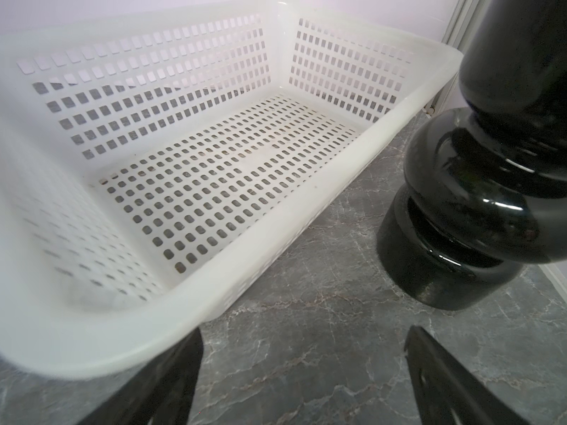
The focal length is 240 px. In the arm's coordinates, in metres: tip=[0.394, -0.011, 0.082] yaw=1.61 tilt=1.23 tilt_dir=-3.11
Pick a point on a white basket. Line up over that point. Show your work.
White basket: at (51, 331)
Where the gripper would land: (297, 380)
Offset right in the picture ≈ -0.070 m
Offset up in the picture ≈ -0.008 m (measured in the arm's xy plane; from this camera angle, the point appears above the landing spot)
Picture right, in the arm's axes = (cos(yaw), sin(yaw)) = (cos(1.61), sin(1.61)) = (-0.039, 0.999)
Picture up, in the arm's axes = (-sin(yaw), cos(yaw)) = (-0.999, -0.039)
Move = offset right * picture right + offset up * picture up = -0.070 * (-0.039, 0.999) + (-0.008) * (-0.999, -0.039) = (0.011, -0.070) m
New position = tip + move = (0.394, -0.011) + (0.011, -0.070) = (0.405, -0.081) m
Distance to move = sqrt(0.011^2 + (-0.070)^2) = 0.071 m
Lined up to begin with (within 0.02 m)? 0.071 >= 0.02, so no
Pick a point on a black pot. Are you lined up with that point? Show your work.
Black pot: at (493, 220)
Where the gripper would land: (297, 380)
Offset right in the picture ≈ 0.090 m
Offset up in the picture ≈ 0.047 m
Picture right, in the arm's axes = (cos(yaw), sin(yaw)) = (cos(1.61), sin(1.61)) = (-0.039, 0.999)
Picture up, in the arm's axes = (-sin(yaw), cos(yaw)) = (-0.999, -0.039)
Move = offset right * picture right + offset up * picture up = 0.090 * (-0.039, 0.999) + 0.047 * (-0.999, -0.039) = (-0.050, 0.088) m
New position = tip + move = (0.394, -0.011) + (-0.050, 0.088) = (0.344, 0.077) m
Distance to move = sqrt((-0.050)^2 + 0.088^2) = 0.101 m
Lined up (within 0.02 m)? 0.101 >= 0.02, so no
